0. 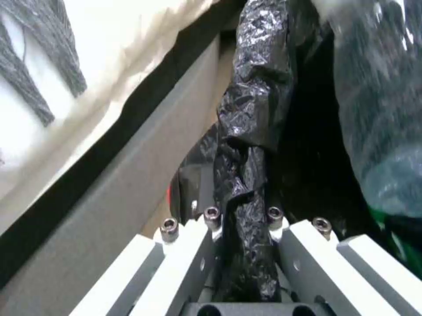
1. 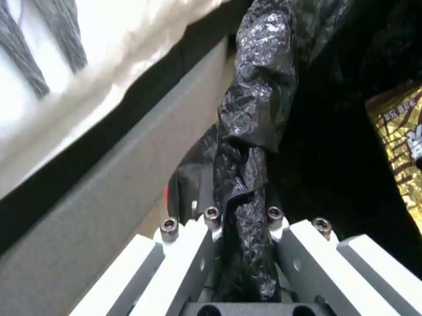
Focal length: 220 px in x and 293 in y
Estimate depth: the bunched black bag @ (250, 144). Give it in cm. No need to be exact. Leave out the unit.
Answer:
11
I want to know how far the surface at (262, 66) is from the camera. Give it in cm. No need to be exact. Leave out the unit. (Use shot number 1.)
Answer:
11
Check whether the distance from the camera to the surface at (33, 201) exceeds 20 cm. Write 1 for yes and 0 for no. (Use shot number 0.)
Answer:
1
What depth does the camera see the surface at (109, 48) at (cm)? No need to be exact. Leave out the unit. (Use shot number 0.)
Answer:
34
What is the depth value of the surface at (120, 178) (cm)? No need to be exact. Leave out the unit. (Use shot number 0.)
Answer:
46
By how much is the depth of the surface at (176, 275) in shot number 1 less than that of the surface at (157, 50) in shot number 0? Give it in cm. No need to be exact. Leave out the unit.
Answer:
43
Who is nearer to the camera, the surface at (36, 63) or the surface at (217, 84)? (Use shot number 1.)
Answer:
surface at (36, 63)
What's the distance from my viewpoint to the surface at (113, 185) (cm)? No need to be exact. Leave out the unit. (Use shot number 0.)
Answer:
45
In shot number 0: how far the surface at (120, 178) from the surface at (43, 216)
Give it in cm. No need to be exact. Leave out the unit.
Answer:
15
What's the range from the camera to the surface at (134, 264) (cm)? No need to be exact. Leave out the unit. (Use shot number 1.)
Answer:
8
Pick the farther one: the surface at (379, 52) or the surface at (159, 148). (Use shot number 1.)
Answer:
surface at (159, 148)
